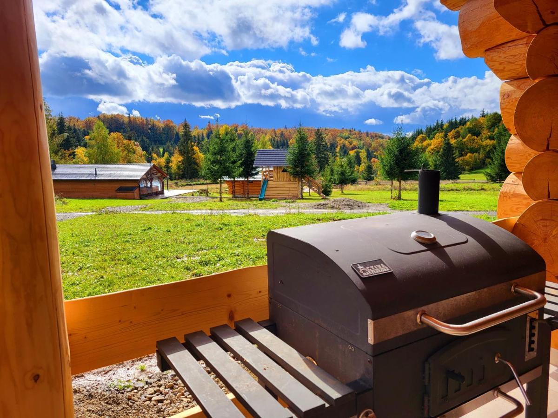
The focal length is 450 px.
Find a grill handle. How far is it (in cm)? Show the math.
Location: (489, 317)
Opposite edges: (419, 323), (545, 300)
Apparent size = √((545 - 419)² + (323 - 300)²) = 128 px
Actual size ≈ 42.6 cm
Distance = focal length × actual size / apparent size = 450 × 42.6 / 128 = 149.8 cm
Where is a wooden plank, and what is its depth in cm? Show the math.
Location: (160, 315)
Opposite edges: (69, 340), (265, 285)
Apparent size = √((265 - 69)² + (340 - 285)²) = 204 px
Actual size ≈ 82.6 cm
Distance = focal length × actual size / apparent size = 450 × 82.6 / 204 = 182.2 cm
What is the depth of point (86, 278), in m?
2.657
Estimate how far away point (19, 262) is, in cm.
127.8
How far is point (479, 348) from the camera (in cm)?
162.4
